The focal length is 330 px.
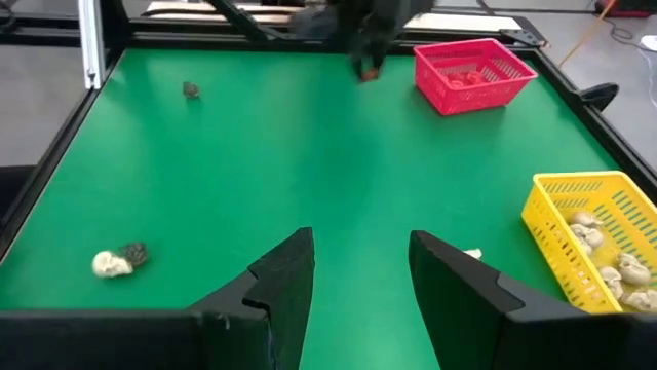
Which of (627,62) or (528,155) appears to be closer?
(528,155)

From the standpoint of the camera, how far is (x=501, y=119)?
50.2 centimetres

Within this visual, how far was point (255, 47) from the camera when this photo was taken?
0.563 m

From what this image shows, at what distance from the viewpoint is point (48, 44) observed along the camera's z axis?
52.5 centimetres

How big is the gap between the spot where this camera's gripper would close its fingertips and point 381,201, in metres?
0.278

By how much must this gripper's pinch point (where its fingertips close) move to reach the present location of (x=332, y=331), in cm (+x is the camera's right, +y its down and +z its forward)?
(-1.1, 10.4, 17.2)

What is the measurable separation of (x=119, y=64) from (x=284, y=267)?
58.0 centimetres

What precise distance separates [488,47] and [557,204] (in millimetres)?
295

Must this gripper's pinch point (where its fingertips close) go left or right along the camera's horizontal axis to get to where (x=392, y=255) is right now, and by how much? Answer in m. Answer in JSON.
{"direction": "right", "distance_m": 0.050}

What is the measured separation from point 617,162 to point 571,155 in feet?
0.210

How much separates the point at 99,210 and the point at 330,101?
1.054ft

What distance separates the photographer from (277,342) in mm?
65

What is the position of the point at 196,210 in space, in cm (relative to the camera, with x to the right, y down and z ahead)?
(-14.6, 2.5, 35.7)

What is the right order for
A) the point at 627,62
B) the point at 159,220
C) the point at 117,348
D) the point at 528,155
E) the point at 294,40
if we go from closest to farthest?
the point at 117,348 → the point at 159,220 → the point at 528,155 → the point at 294,40 → the point at 627,62

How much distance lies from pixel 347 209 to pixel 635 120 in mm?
2444

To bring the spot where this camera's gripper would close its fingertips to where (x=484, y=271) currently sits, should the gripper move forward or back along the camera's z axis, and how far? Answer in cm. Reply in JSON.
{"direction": "back", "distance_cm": 3.6}

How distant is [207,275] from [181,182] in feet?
0.410

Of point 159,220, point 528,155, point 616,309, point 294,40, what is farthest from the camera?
point 294,40

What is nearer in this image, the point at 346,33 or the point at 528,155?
the point at 346,33

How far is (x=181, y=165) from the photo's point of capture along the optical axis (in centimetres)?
39.5

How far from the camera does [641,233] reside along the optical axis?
0.350 metres

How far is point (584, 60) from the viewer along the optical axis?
2418mm

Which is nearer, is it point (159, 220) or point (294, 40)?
point (159, 220)

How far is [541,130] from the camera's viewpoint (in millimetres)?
495

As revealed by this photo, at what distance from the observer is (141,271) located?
308 millimetres

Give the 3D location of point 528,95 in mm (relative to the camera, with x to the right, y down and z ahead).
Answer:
(325, -152, 550)

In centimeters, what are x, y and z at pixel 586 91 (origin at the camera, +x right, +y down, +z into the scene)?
(40.3, -15.0, 52.4)
